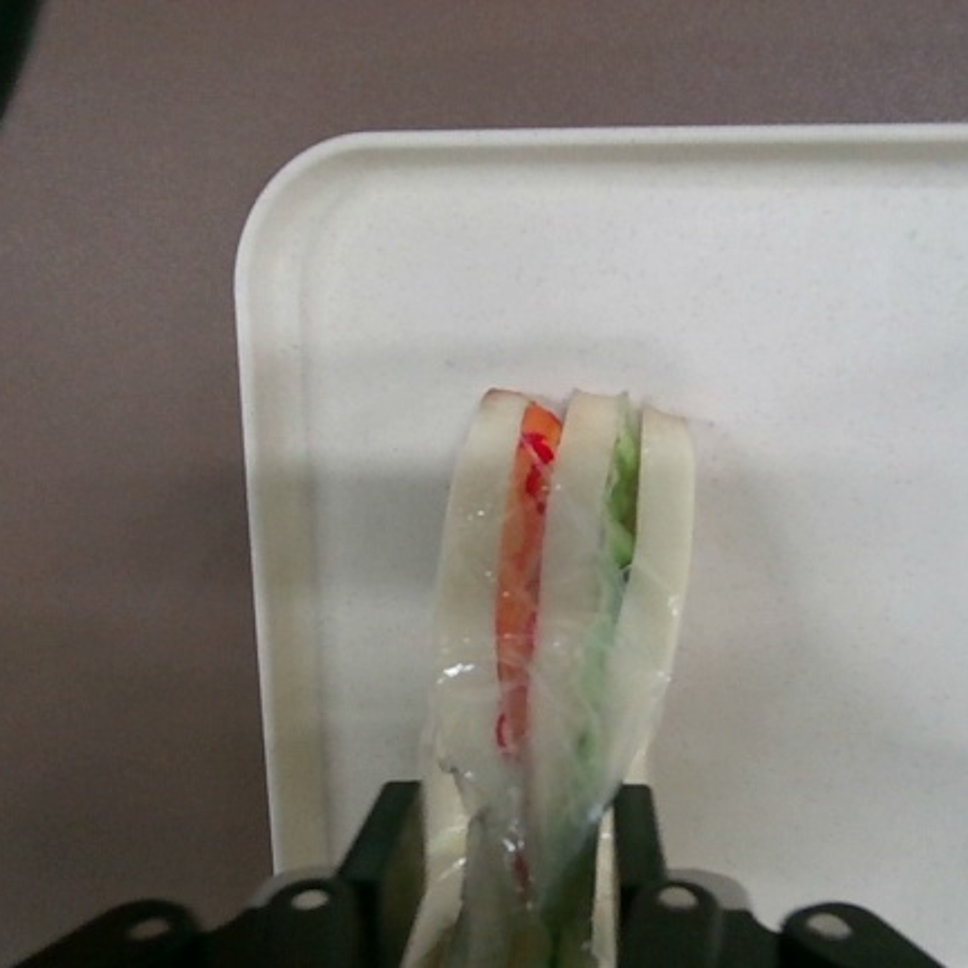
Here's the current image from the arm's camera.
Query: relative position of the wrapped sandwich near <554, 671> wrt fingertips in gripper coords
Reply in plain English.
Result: It's 0.3 inches to the right, 1.3 inches up and 0.3 inches back.
